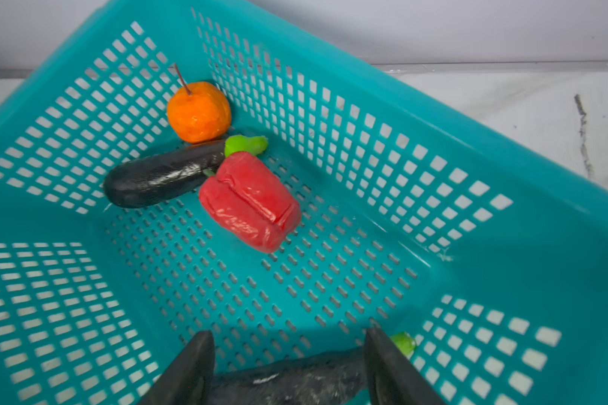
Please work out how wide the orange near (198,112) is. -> 2.3 inches
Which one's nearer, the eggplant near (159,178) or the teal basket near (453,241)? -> The teal basket
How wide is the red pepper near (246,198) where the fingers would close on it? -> 2.7 inches
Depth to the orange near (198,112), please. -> 9.1 inches
